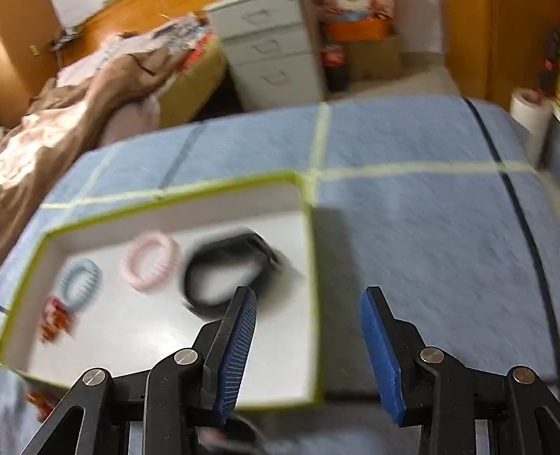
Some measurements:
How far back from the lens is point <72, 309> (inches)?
8.9
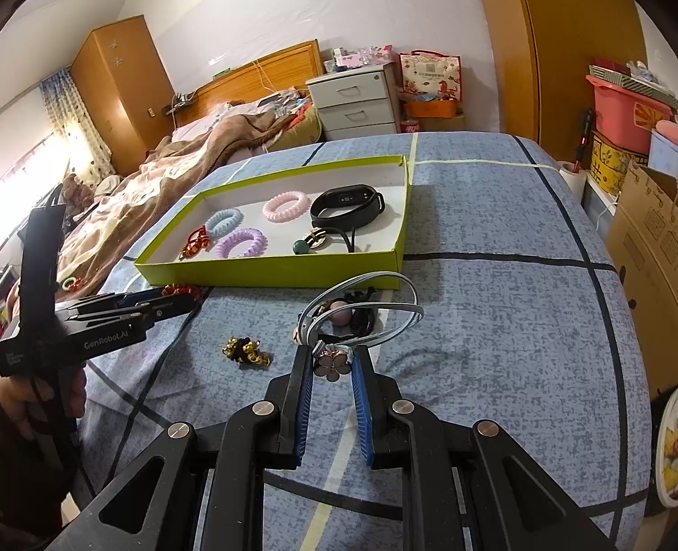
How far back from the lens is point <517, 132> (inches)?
37.0
